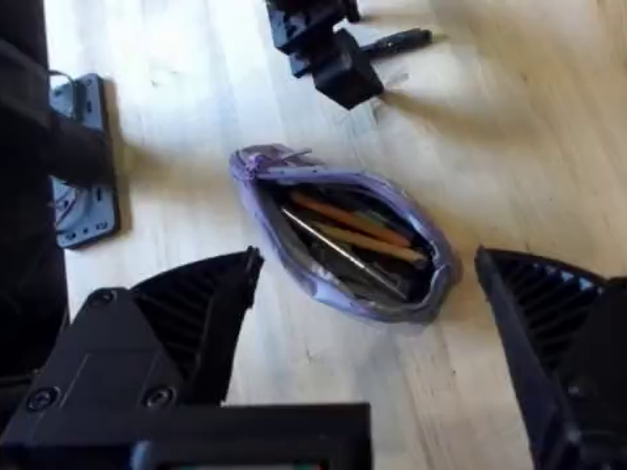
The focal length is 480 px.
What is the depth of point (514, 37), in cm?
46.6
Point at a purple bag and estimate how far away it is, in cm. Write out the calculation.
Position in the image: (282, 165)
Edges: (314, 298), (361, 171)
Apparent size = sqrt((361 - 314)**2 + (298 - 171)**2) = 135 px
True size ~ 10.3 cm
Distance = focal length * true size / apparent size = 480 * 10.3 / 135 = 36.6 cm
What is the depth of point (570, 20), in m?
0.458
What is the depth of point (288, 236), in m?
0.380
